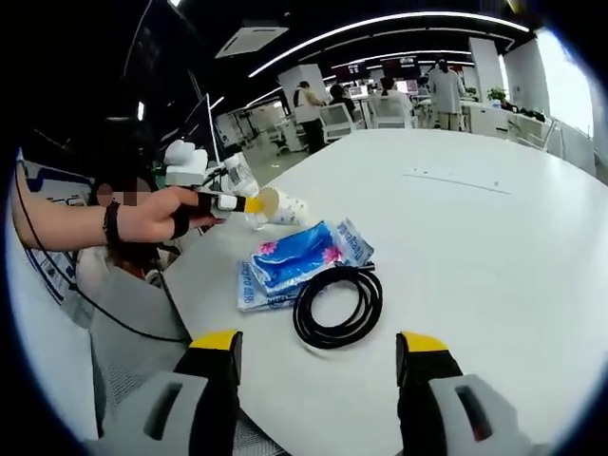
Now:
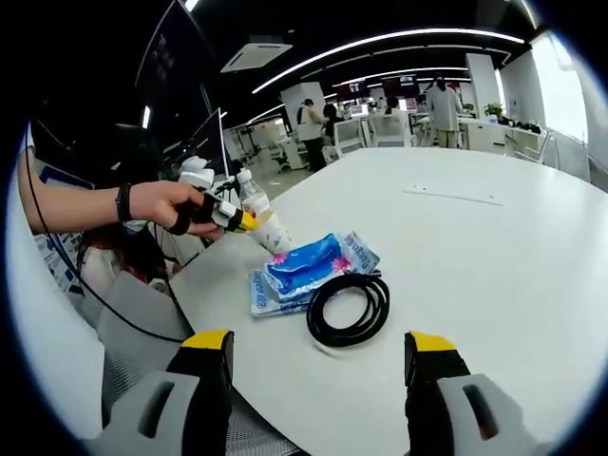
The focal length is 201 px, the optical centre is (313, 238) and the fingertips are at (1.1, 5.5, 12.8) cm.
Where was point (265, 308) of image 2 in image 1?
[252, 302]
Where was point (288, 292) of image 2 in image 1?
[275, 285]
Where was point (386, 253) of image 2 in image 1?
[381, 241]
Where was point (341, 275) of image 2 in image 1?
[332, 267]
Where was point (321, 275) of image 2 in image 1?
[311, 267]
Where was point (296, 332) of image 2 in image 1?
[284, 329]
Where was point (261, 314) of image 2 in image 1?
[248, 309]
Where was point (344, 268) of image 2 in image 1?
[335, 259]
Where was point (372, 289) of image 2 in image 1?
[364, 283]
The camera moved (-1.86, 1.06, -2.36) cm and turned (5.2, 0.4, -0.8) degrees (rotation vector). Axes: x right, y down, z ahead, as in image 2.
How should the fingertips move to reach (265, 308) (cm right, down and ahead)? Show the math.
Same point in image 1: (252, 302)
Lens distortion: small
With the camera's turn undone = (252, 302) rotated by (-5.2, -0.4, 0.8) degrees = (247, 322)
Shift in x = 247 − 265 = -18 px
Pixels from centre = 247 − 313 = -66 px
Depth = (focal length × move right − pixels from centre × move ahead) ÷ shift = (201 × (-1.86) − (-66) × (-2.36)) ÷ (-18) = (-373.86 − 155.76) ÷ (-18) = -529.62 ÷ (-18) = 29.4 cm
Right of the camera ≈ -7.5 cm
Down from the camera ≈ 10.9 cm
Offset = (right, down, depth) − fingertips = (-7.5, 10.9, 29.4) − (1.1, 5.5, 12.8) = (-8.6, 5.4, 16.6) cm
Between the fingers? no
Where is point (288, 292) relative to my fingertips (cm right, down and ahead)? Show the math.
Same point in image 1: (275, 285)
Lens distortion: small
With the camera's turn undone = (275, 285) rotated by (-5.2, -0.4, 0.8) degrees = (272, 304)
Shift in x = 272 − 288 = -16 px
Pixels from centre = 272 − 313 = -41 px
Depth = (focal length × move right − pixels from centre × move ahead) ÷ shift = (201 × (-1.86) − (-41) × (-2.36)) ÷ (-16) = (-373.86 − 96.76) ÷ (-16) = -470.62 ÷ (-16) = 29.4 cm
Right of the camera ≈ -3.8 cm
Down from the camera ≈ 8.1 cm
Offset = (right, down, depth) − fingertips = (-3.8, 8.1, 29.4) − (1.1, 5.5, 12.8) = (-4.9, 2.6, 16.6) cm
Between the fingers? no
